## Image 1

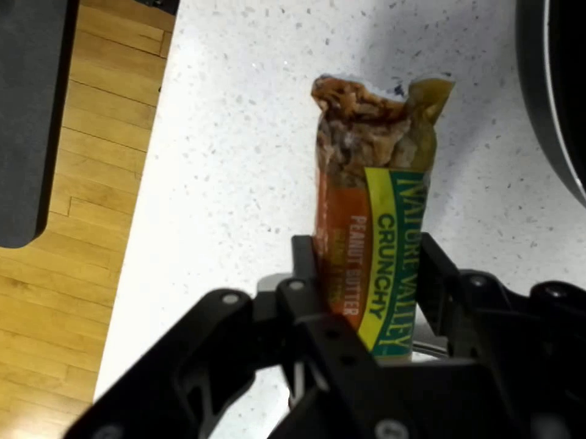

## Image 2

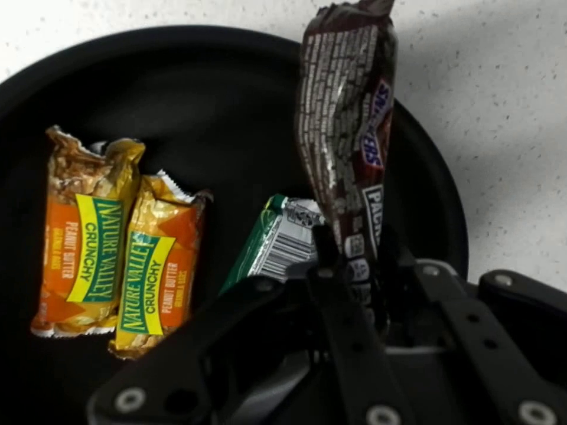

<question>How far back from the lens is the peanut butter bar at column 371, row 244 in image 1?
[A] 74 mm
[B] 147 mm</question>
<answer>B</answer>
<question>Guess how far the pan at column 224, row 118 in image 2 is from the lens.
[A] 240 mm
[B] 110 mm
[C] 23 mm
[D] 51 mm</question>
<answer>A</answer>
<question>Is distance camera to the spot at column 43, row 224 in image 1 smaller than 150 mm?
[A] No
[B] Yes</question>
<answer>A</answer>
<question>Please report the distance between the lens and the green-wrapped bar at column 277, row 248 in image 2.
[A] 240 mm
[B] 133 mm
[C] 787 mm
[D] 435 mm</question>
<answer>A</answer>
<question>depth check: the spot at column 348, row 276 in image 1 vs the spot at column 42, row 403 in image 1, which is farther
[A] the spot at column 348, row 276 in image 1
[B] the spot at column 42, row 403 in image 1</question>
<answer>B</answer>
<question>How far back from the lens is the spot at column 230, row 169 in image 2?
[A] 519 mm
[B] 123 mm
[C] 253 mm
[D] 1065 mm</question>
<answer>C</answer>
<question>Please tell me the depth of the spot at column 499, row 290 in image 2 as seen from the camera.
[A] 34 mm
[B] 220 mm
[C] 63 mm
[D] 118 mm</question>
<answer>D</answer>
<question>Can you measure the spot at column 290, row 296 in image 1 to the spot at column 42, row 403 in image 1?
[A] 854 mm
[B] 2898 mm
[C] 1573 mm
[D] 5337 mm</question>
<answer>C</answer>
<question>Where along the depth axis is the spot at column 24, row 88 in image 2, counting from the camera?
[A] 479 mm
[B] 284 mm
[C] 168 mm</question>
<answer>C</answer>
